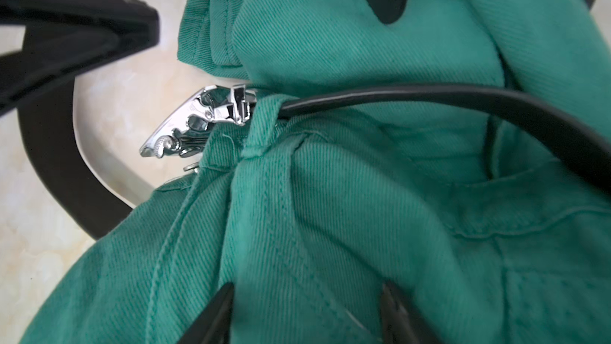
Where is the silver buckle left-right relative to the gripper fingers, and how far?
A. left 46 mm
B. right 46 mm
A
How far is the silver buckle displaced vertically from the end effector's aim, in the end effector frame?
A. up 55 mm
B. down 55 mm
A
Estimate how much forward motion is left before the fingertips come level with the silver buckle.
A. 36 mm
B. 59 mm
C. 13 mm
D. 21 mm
B
